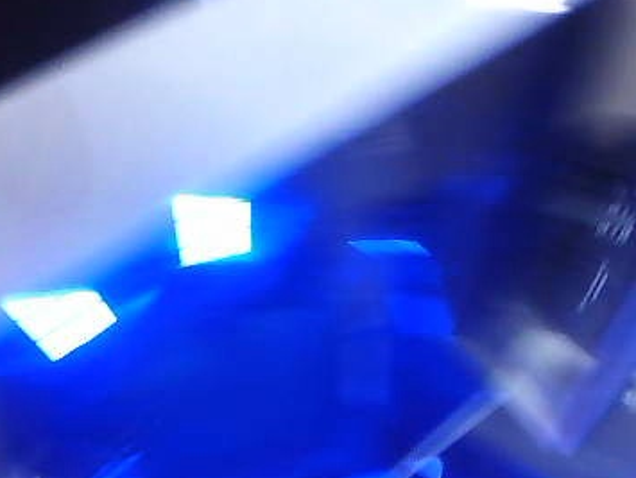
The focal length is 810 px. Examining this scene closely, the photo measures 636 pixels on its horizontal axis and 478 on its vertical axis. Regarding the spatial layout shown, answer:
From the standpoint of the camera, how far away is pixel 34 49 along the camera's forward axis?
1.207 ft

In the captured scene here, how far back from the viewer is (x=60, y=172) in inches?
2.98

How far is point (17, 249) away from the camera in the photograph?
0.07m

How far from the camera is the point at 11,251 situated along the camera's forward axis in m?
0.07

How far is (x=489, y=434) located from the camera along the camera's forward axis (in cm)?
61.9

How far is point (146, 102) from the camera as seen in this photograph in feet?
0.26

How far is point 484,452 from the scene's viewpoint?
619mm

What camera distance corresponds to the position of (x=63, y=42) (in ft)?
1.17

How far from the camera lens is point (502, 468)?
2.037 ft
